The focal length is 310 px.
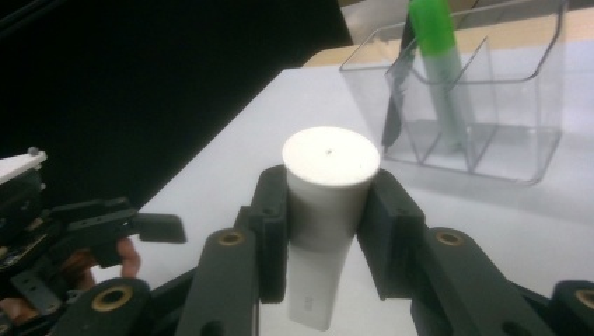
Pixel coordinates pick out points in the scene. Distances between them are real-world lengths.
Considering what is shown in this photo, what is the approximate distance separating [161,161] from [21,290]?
1.062 meters

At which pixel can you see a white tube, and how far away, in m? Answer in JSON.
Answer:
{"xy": [323, 210], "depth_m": 0.084}

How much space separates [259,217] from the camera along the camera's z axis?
0.228 feet

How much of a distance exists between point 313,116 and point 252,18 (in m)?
1.151

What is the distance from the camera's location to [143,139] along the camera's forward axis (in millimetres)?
1128

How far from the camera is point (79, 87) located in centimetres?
98.3

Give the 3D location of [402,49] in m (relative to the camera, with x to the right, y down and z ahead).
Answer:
(0.084, -0.094, 0.238)

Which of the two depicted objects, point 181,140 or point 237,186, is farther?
point 181,140

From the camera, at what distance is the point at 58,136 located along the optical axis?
0.960m

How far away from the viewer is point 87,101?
3.286 feet

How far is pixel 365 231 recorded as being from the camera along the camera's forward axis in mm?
90

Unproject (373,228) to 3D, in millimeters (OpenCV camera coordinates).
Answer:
(21, 16, 83)

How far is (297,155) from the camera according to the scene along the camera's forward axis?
0.284ft

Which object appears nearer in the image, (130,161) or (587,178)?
(587,178)

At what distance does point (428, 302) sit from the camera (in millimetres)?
66

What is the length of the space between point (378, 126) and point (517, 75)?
10.2 centimetres

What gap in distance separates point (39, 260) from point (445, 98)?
0.292 m
